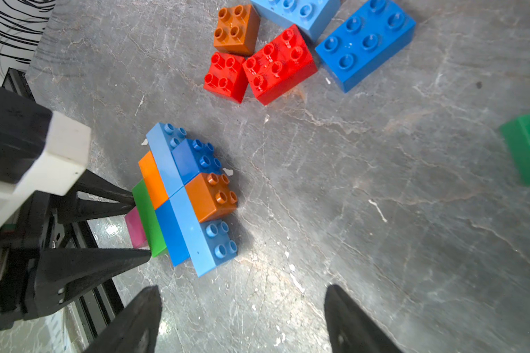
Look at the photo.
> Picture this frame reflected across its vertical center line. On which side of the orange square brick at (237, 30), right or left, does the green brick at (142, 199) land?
Right.
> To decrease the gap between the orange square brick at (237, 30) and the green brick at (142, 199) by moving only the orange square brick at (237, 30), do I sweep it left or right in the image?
Left.
